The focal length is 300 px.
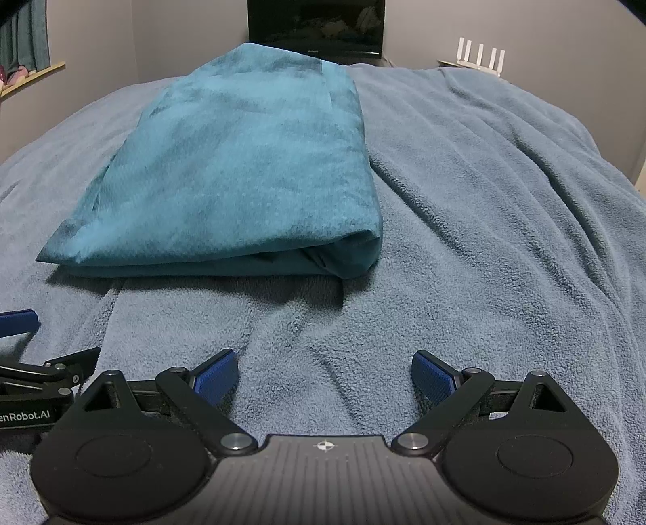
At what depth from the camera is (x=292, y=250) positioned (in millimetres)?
192

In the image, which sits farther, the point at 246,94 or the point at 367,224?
the point at 246,94

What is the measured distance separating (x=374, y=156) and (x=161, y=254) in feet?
0.796

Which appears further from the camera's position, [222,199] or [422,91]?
[422,91]

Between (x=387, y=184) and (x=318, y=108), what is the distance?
0.103 meters

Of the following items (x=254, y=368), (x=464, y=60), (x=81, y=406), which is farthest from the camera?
(x=464, y=60)

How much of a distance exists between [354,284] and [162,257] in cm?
13.2

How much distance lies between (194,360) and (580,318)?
265mm

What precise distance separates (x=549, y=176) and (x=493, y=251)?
20.5cm

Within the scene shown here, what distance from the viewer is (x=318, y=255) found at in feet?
0.633

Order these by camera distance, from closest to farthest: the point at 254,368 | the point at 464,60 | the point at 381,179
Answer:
the point at 254,368 → the point at 381,179 → the point at 464,60

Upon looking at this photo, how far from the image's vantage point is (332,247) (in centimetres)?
18.7

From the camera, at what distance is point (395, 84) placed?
522 mm

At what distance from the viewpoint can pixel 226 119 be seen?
0.218 metres

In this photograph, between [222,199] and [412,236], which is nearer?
[222,199]

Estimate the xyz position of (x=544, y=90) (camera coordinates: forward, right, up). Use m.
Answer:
(1.294, 1.465, 1.283)

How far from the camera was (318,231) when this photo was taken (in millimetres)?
172

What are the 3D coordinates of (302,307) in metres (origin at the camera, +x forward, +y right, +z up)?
(0.196, -0.014, -0.016)

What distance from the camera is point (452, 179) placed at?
11.06 inches

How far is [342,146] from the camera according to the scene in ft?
0.684

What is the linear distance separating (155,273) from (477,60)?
2102mm

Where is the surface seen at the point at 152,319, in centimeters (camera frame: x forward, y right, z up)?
(18.3, -11.9, -2.5)

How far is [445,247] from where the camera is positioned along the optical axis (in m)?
0.225
